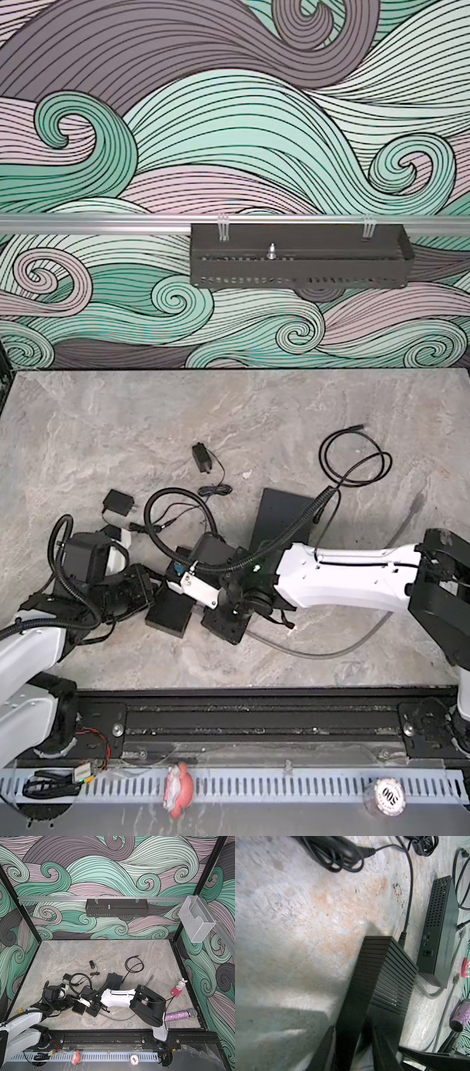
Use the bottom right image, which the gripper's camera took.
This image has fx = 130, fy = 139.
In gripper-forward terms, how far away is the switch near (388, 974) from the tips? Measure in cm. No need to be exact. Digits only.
3

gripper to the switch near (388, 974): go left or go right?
right

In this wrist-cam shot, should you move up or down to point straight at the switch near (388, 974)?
up

